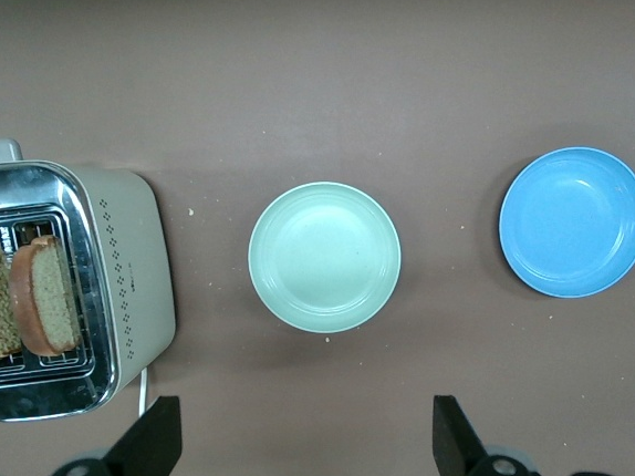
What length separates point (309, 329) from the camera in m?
0.575

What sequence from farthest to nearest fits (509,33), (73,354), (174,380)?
1. (174,380)
2. (509,33)
3. (73,354)

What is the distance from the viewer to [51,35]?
0.571m

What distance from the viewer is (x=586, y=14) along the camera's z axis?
0.543 metres

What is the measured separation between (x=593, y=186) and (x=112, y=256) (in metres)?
0.593

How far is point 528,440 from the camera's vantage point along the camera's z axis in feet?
1.968

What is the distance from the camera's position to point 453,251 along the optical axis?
577mm

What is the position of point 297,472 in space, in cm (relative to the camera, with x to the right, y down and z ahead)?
(-2.9, 34.0, 61.6)

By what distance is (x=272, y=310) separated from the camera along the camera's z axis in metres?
0.572

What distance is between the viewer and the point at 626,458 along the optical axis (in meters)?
0.598

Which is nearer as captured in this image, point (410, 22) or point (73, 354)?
point (73, 354)

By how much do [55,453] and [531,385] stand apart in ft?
2.257

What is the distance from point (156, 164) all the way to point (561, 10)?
1.867 feet

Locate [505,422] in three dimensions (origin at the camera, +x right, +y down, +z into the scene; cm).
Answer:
(27.0, 26.5, 59.9)

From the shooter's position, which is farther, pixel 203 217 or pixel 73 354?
pixel 203 217

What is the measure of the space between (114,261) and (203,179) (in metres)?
0.181

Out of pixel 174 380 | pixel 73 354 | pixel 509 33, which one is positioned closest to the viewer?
pixel 73 354

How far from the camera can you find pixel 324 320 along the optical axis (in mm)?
578

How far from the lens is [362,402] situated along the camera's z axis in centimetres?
60.3

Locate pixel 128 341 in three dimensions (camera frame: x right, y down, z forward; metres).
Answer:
(-0.196, 0.108, 0.451)

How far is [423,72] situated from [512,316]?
353mm

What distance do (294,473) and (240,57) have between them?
584mm
